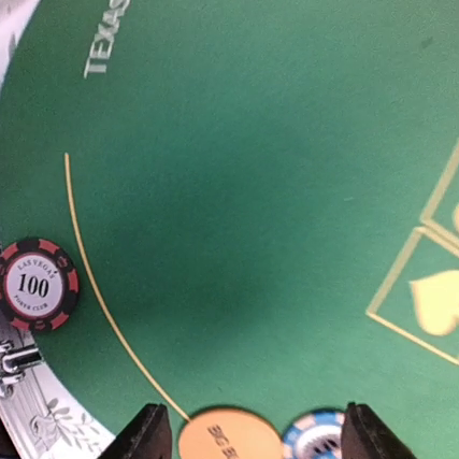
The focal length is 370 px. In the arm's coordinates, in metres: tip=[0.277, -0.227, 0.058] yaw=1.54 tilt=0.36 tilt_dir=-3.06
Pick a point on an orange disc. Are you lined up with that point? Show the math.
Orange disc: at (230, 449)
Where the gripper would land: (262, 349)
Offset right in the picture: about -0.014 m
Offset up in the picture: about -0.050 m
Picture right, in the arm's axes = (cos(yaw), sin(yaw)) = (cos(1.54), sin(1.54)) = (0.031, 1.000)
Picture up, in the arm's axes = (-sin(yaw), cos(yaw)) = (-1.000, 0.031)
Move = offset right * picture right + offset up * picture up = -0.014 * (0.031, 1.000) + (-0.050) * (-1.000, 0.031) = (0.050, -0.016) m
Goal = tip + move = (0.277, -0.227) + (0.050, -0.016) = (0.327, -0.243) m
Length of the move = sqrt(0.050^2 + (-0.016)^2) = 0.052 m
Lined up (within 0.02 m)? 0.052 >= 0.02, so no
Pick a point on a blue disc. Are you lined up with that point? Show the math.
Blue disc: at (314, 434)
Where the gripper would land: (262, 349)
Offset right in the picture: about 0.023 m
Offset up in the picture: about -0.041 m
Picture right, in the arm's axes = (cos(yaw), sin(yaw)) = (cos(1.54), sin(1.54)) = (0.031, 1.000)
Picture up, in the arm's axes = (-sin(yaw), cos(yaw)) = (-1.000, 0.031)
Move = offset right * picture right + offset up * picture up = 0.023 * (0.031, 1.000) + (-0.041) * (-1.000, 0.031) = (0.042, 0.022) m
Goal = tip + move = (0.277, -0.227) + (0.042, 0.022) = (0.319, -0.205) m
Length of the move = sqrt(0.042^2 + 0.022^2) = 0.047 m
Lined up (within 0.02 m)? 0.047 >= 0.02, so no
